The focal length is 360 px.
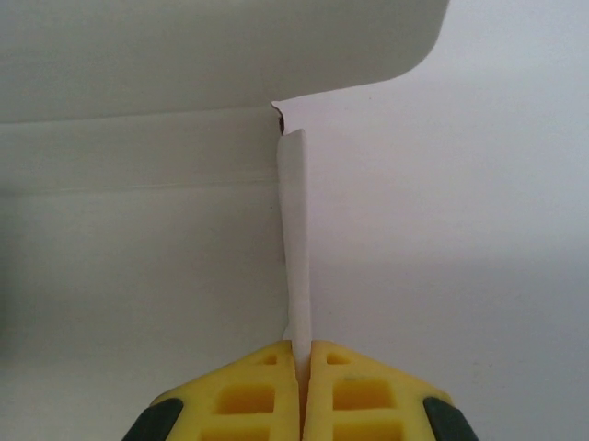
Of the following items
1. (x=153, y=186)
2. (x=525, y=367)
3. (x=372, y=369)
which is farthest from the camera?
(x=153, y=186)

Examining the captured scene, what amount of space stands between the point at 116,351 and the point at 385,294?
10.1 cm

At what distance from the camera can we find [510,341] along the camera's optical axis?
12.5 cm

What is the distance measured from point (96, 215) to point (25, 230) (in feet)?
0.10

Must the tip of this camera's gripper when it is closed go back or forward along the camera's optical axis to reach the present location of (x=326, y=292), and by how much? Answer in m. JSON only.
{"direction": "forward", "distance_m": 0.042}

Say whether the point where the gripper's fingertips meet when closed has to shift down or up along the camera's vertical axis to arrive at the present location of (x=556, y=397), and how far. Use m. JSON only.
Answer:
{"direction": "down", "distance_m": 0.023}

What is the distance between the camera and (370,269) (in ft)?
0.45

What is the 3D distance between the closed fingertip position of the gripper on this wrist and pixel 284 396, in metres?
0.03

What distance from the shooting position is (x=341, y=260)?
14.0 cm

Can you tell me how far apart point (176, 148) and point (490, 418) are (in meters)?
0.14

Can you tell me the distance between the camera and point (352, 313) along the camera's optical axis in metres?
0.13

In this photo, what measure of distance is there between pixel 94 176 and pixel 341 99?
11.2cm

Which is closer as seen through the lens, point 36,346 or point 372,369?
point 372,369

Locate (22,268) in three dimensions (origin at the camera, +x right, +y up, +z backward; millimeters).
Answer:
(-110, -20, -143)

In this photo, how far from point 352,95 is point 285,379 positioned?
0.14 metres

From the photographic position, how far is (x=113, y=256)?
0.14m

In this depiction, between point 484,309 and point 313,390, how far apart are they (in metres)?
0.09

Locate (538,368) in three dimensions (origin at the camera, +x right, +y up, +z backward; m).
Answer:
(0.083, -0.051, -0.121)

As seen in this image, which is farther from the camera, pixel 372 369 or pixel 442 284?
pixel 442 284

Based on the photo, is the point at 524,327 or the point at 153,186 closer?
the point at 524,327

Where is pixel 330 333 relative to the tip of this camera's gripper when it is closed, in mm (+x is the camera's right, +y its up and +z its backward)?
(12, -5, -37)

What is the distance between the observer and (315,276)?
0.453ft

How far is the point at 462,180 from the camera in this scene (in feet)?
0.49

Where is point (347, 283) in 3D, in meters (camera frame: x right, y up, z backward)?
(0.019, -0.024, -0.137)

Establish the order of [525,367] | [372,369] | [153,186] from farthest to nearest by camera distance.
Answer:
[153,186] > [525,367] > [372,369]

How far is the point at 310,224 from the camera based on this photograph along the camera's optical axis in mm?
146

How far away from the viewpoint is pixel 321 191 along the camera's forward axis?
0.495 feet
